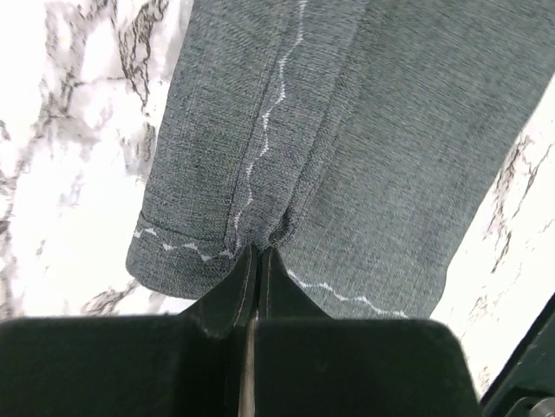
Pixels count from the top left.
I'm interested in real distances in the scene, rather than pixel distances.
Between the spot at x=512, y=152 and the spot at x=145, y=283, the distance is 8.3 inches.
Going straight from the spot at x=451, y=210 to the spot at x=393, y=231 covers 1.5 inches.
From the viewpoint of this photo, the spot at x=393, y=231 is 7.2 inches away.
